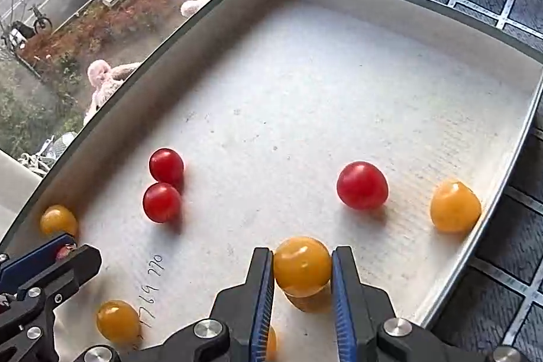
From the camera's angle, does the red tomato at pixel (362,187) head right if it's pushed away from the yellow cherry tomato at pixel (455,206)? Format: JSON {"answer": "no"}
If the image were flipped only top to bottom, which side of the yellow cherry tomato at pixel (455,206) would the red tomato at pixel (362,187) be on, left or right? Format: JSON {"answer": "left"}
